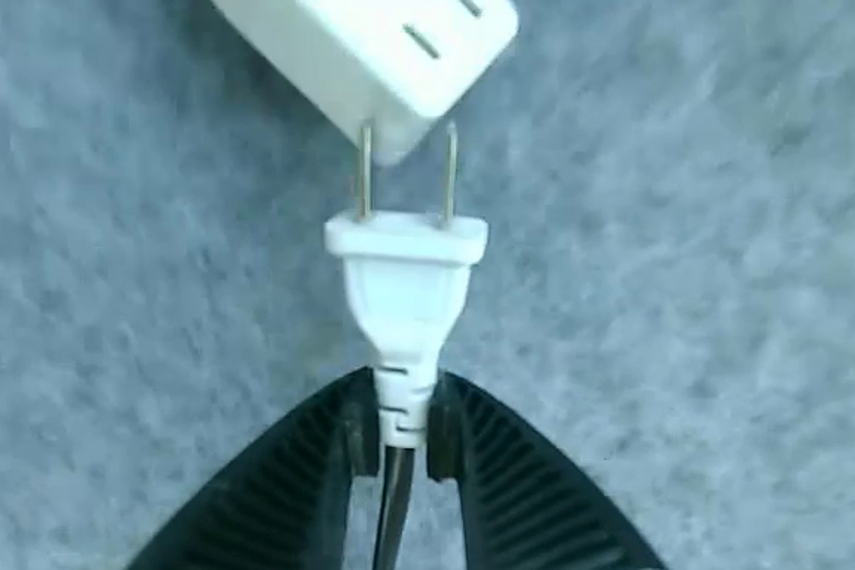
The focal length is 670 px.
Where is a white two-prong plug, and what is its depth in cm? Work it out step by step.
Position in the image: (405, 261)
Endpoints: (344, 262), (465, 300)
Apparent size = sqrt((465 - 344)^2 + (300 - 262)^2) = 127 px
Real size: about 2.1 cm
Distance from the camera = focal length * real size / apparent size = 670 * 2.1 / 127 = 11.1 cm
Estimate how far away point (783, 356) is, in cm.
13.9
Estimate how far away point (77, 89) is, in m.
0.123
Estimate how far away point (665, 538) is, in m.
0.149
